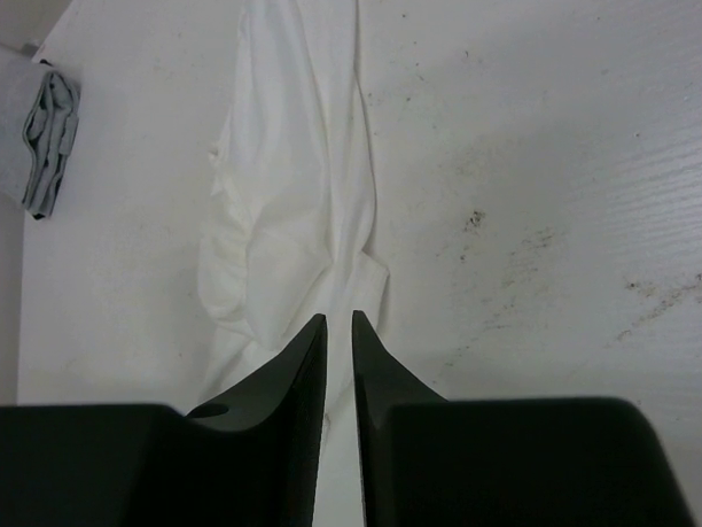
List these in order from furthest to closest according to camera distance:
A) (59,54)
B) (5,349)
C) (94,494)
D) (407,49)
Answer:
(5,349) → (59,54) → (407,49) → (94,494)

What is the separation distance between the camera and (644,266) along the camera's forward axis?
0.159 m

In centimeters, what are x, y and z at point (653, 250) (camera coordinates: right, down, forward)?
(10.7, -0.4, 15.8)

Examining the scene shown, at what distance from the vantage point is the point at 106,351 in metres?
0.452

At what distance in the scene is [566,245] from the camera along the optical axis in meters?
0.177

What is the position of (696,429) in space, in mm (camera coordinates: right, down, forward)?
(114, 55, 146)

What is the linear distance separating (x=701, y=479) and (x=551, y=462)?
6.37 inches

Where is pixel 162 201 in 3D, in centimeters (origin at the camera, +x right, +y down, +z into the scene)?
(-16.6, -5.4, 39.6)

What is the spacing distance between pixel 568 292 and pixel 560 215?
31mm

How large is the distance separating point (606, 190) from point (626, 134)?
0.070 ft

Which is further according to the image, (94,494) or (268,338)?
(268,338)

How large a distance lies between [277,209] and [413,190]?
10.3 centimetres

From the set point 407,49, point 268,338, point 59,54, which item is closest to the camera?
point 407,49

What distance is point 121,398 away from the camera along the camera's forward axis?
1.388ft

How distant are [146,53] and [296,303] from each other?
329 millimetres

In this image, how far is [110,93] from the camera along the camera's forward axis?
19.29 inches

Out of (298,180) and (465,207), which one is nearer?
(465,207)

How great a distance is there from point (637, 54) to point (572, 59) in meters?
0.023

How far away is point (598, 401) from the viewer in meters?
0.034

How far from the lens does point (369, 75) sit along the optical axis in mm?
250

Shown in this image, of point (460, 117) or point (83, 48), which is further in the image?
point (83, 48)

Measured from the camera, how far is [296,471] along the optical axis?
8.2 cm

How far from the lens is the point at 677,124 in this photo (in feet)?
0.510
